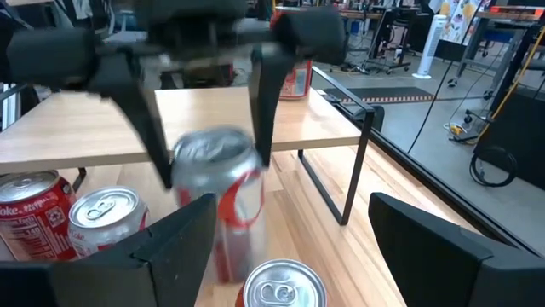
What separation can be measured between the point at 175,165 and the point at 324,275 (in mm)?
235

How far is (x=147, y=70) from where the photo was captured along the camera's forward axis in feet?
0.603

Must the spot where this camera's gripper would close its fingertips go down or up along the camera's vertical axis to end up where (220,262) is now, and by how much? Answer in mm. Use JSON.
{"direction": "down", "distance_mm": 63}

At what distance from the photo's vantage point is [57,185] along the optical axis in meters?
0.268

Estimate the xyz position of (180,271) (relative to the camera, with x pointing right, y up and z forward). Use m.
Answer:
(-0.024, -0.031, 0.073)

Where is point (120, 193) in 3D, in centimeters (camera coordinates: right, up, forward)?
(-14.2, -3.7, 26.0)

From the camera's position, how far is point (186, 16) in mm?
166

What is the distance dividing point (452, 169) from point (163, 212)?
2281 millimetres

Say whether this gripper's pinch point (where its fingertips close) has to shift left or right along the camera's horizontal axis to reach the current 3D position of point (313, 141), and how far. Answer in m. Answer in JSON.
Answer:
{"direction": "right", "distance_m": 0.040}

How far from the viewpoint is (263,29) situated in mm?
196

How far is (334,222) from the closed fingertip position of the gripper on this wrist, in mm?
319

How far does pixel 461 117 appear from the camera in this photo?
9.863ft

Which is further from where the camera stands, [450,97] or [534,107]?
[450,97]

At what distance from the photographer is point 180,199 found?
7.43 inches

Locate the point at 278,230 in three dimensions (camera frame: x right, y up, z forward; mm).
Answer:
(12, -107, 387)

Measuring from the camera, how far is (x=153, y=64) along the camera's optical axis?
7.12 inches

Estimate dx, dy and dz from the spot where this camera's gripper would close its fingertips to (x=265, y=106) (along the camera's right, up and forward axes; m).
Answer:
(-0.014, 0.052, 0.083)

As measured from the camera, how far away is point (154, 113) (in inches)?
7.18

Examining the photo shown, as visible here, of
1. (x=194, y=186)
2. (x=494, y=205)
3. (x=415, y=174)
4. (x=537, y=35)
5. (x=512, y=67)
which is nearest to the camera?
(x=194, y=186)

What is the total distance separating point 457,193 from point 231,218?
1.420ft

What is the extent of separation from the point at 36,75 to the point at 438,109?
367.8cm

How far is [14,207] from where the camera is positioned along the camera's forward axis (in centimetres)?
24.4

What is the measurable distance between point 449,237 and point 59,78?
7.44 inches

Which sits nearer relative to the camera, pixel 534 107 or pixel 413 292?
pixel 413 292

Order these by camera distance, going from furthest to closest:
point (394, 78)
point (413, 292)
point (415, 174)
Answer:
point (394, 78) → point (415, 174) → point (413, 292)

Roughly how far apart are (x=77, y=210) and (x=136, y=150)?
0.244 feet
